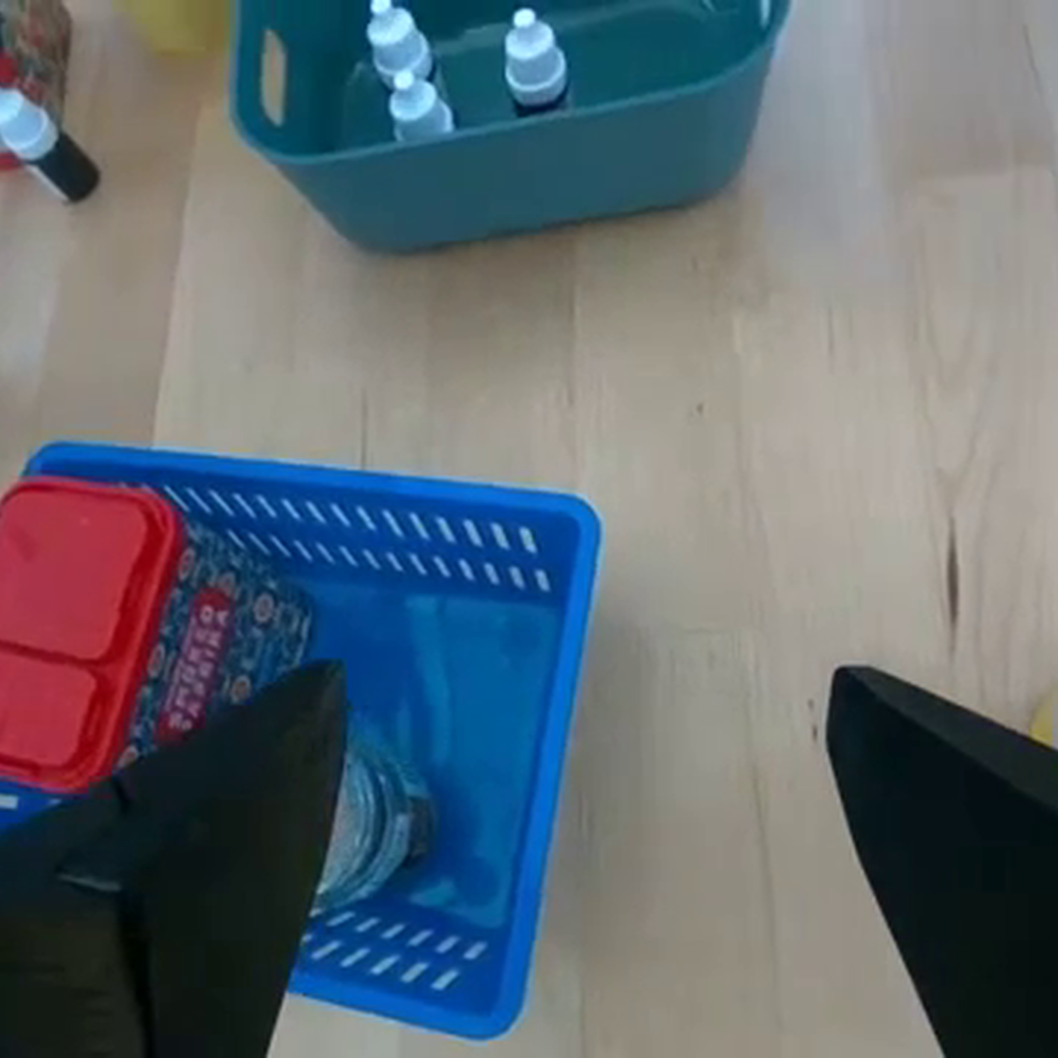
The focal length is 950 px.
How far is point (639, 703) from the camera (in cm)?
25.3
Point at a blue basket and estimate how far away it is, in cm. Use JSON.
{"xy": [445, 568], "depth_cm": 25.6}
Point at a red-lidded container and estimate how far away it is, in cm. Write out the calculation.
Location: (27, 715)
Endpoints: (8, 778), (95, 485)
Span in pixels = √((95 - 8)² + (778 - 485)²) = 306 px
Real span ≈ 6.4 cm
Depth = focal length × real span / span in pixels = 950 × 6.4 / 306 = 19.9 cm
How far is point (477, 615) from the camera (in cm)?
26.8
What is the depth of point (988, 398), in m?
0.257
